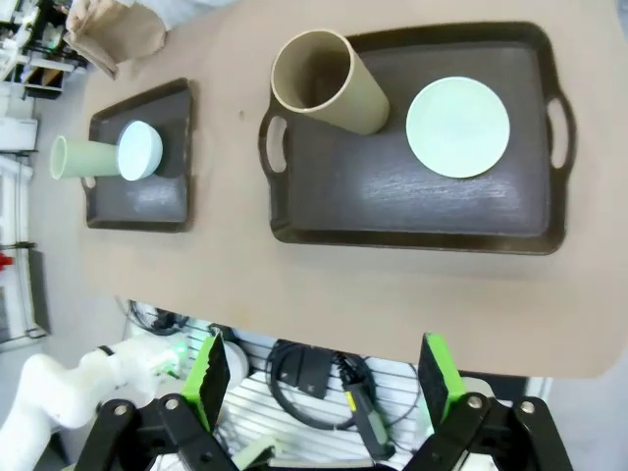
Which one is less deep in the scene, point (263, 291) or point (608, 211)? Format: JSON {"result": "point (608, 211)"}
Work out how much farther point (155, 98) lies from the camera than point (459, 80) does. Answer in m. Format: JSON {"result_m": 0.288}
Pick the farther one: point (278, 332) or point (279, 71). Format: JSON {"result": "point (278, 332)"}
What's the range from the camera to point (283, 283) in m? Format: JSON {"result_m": 0.538}
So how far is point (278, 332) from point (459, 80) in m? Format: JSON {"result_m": 0.441}
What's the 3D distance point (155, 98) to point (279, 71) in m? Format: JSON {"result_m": 0.438}
